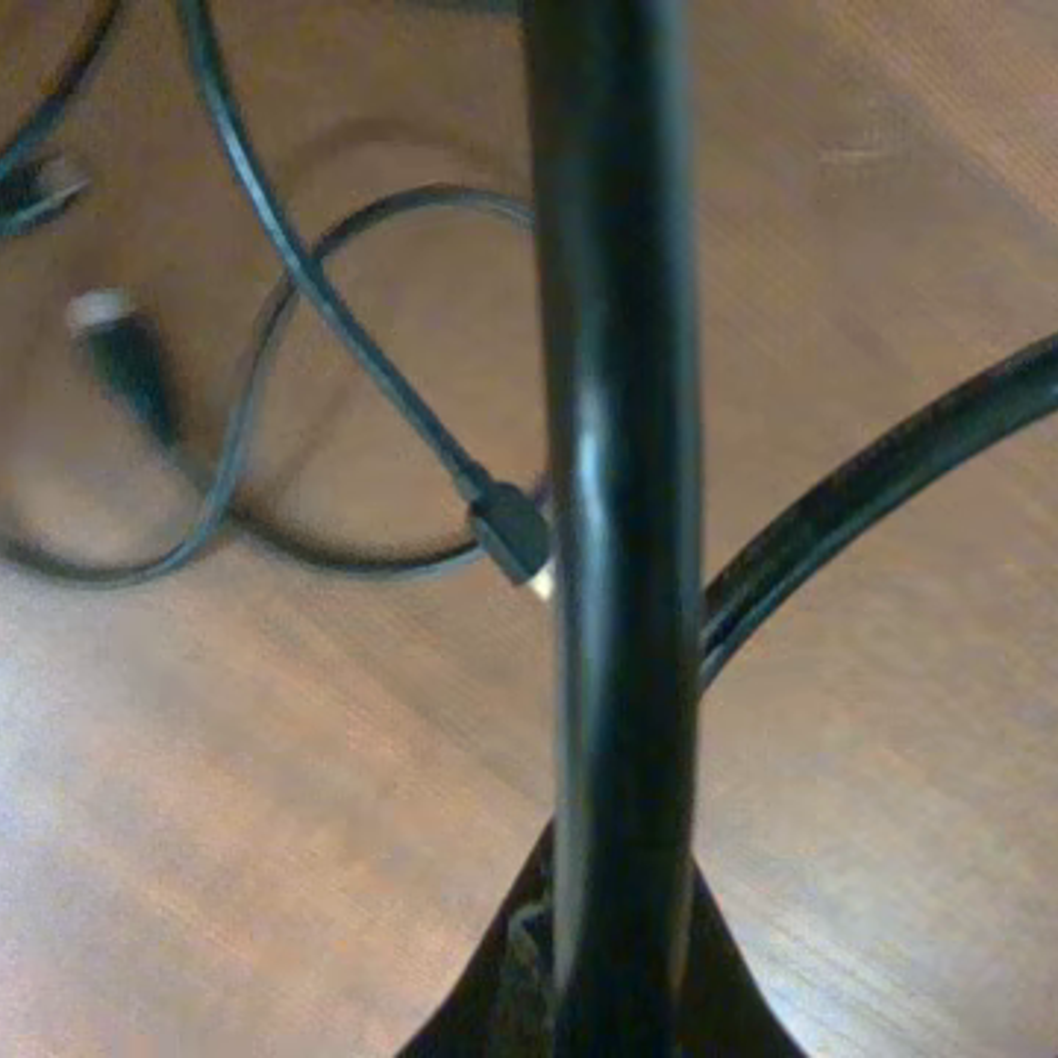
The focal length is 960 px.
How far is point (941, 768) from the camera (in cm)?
34.1
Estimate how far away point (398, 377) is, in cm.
31.8
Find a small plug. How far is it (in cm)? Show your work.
Pixel: (110, 333)
Endpoints: (86, 294), (178, 437)
Size in pixels = √((178 − 86)² + (437 − 294)²) = 170 px
True size ≈ 5.5 cm
Depth = focal length × true size / size in pixels = 960 × 5.5 / 170 = 31.1 cm
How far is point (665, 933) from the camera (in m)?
0.06
